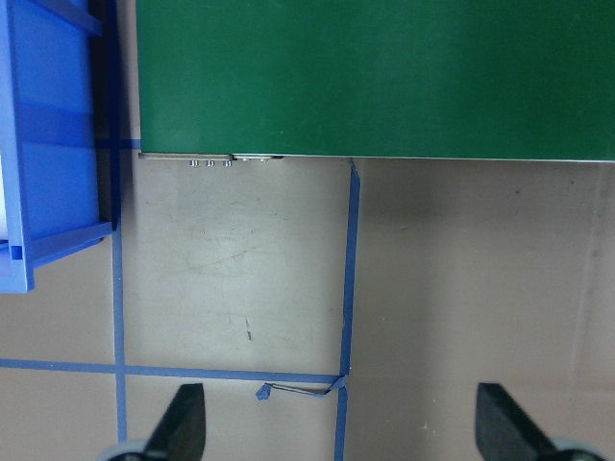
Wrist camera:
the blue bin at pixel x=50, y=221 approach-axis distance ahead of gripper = 0.207 m
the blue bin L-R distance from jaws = 0.225 m to the left
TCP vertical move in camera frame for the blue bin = Up
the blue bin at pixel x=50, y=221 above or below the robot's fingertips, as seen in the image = Above
